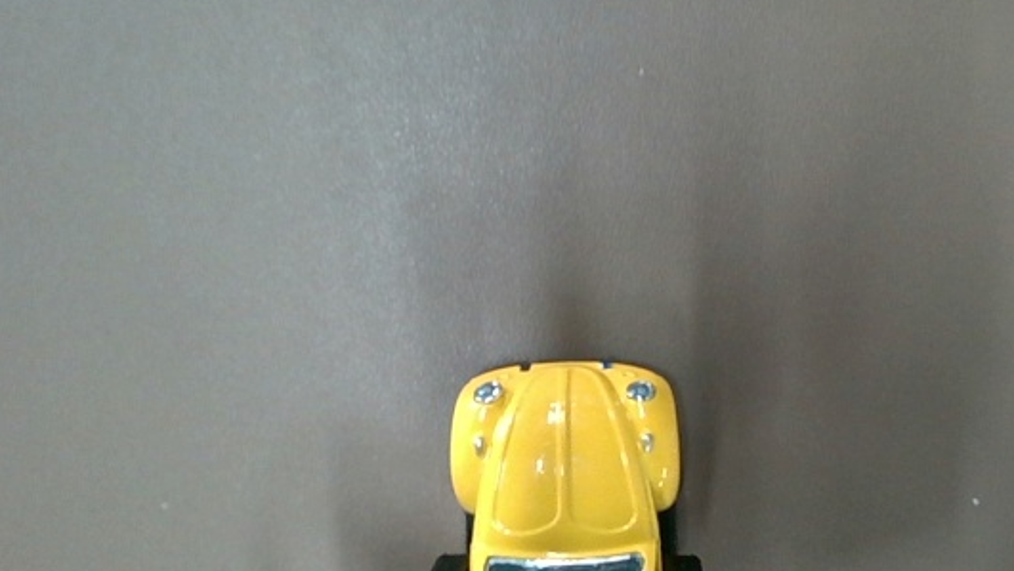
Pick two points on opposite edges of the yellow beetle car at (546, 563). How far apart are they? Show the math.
True size ≈ 3.6 cm
Edges: (470, 563), (661, 563)
Apparent size = 661 − 470 = 191 px
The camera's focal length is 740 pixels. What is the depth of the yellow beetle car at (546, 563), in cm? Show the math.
Distance = focal length × true size / apparent size = 740 × 3.6 / 191 = 13.9 cm
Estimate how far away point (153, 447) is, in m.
0.163
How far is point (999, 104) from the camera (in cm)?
16.4
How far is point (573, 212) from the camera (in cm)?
16.2
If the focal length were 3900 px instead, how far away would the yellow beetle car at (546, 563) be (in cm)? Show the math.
Distance = focal length × true size / apparent size = 3900 × 3.6 / 191 = 73.5 cm
